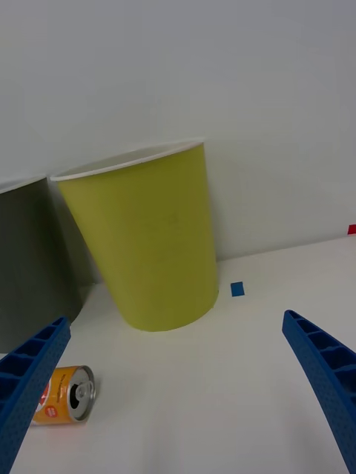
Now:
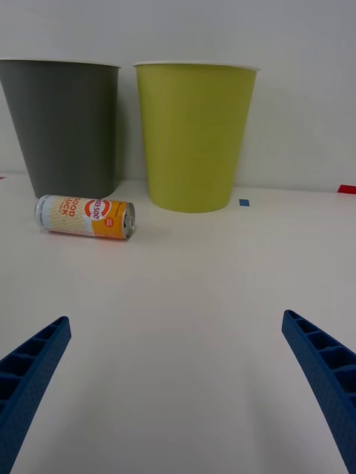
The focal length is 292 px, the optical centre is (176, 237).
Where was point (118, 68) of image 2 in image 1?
[43, 179]
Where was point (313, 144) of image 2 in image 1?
[301, 190]
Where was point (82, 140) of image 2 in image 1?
[18, 277]
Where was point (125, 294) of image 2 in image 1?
out of view
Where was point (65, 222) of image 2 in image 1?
out of view
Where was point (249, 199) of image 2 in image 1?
[243, 281]
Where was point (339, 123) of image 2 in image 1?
[325, 160]
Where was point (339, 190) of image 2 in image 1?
[348, 232]
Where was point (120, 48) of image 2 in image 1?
[48, 150]
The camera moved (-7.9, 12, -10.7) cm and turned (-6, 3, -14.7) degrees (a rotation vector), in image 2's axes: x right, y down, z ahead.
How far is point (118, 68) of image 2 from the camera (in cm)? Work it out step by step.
In image 1: (43, 179)
Lens distortion: small
With the camera's turn undone = (43, 179) rotated by (6, -3, 14.7) degrees = (44, 109)
Disparity in x = 44 - 118 = -74 px
Pixels from centre = 44 - 176 = -132 px
Depth = (focal length * move right - pixels from centre * move ahead) / disparity = (292 * (-7.9) - (-132) * (-10.7)) / (-74) = (-2306.8 - 1412.4) / (-74) = -3719.2 / (-74) = 50.3 cm
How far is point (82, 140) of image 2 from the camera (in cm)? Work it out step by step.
In image 1: (18, 277)
Lens distortion: small
With the camera's turn undone = (18, 277) rotated by (6, -3, 14.7) degrees = (-3, 203)
Disparity in x = -3 - 82 = -85 px
Pixels from centre = -3 - 176 = -179 px
Depth = (focal length * move right - pixels from centre * move ahead) / disparity = (292 * (-7.9) - (-179) * (-10.7)) / (-85) = (-2306.8 - 1915.3) / (-85) = -4222.1 / (-85) = 49.7 cm
